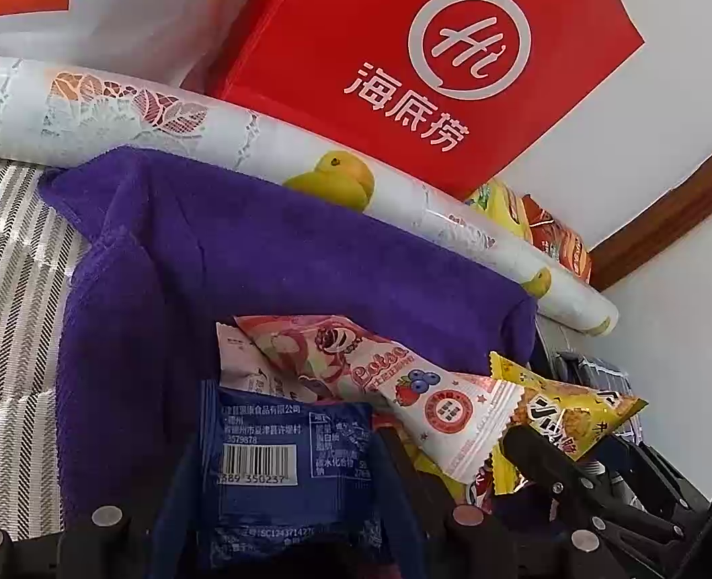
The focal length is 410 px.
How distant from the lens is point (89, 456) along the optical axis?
0.284 ft

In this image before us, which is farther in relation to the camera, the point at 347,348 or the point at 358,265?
the point at 358,265

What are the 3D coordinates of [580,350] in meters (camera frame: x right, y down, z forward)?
(0.324, 0.076, 0.524)

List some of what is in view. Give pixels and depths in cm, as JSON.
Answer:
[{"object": "purple towel", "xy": [293, 255], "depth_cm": 22.6}, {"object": "blue snack packet", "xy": [290, 473], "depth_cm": 10.4}, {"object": "pink Lotso packet", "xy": [400, 386], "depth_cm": 12.6}, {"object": "red Haidilao paper bag", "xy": [440, 40], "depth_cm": 21.7}, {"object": "yellow snack packet", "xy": [571, 403], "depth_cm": 17.7}, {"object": "fruit-printed roll", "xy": [172, 124], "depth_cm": 16.6}]

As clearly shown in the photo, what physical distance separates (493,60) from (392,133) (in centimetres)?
9.0

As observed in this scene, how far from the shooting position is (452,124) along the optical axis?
10.75 inches

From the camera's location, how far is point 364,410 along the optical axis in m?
0.118

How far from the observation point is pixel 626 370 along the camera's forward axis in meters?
0.620

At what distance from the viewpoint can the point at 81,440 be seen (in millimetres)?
87

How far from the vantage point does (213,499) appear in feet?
0.313

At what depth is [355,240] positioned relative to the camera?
0.248 meters

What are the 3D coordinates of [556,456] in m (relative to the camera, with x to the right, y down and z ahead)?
(0.092, 0.070, 0.158)

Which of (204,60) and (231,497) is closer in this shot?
(231,497)

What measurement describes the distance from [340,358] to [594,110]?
0.479 meters

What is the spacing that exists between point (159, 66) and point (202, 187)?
85 mm

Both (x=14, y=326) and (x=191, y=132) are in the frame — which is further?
(x=191, y=132)

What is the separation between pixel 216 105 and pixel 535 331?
0.300m

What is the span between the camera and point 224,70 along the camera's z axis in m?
0.225
